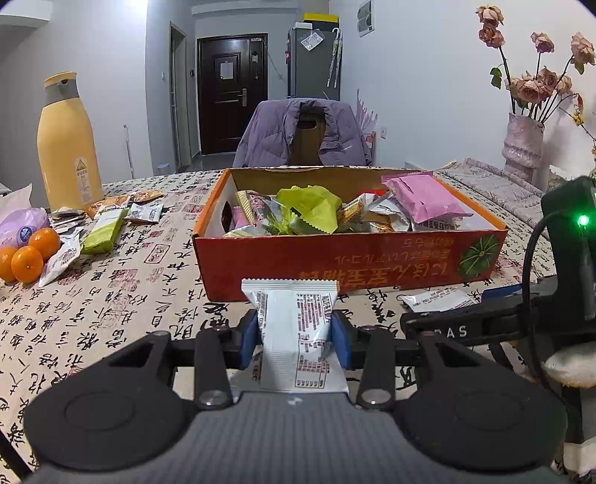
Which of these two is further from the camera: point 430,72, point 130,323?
point 430,72

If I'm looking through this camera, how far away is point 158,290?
26.7 centimetres

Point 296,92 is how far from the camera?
272.7 centimetres

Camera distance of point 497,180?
65.1 centimetres

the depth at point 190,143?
389.7 centimetres

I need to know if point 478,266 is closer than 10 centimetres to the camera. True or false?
false

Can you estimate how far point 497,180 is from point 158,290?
87.2 centimetres

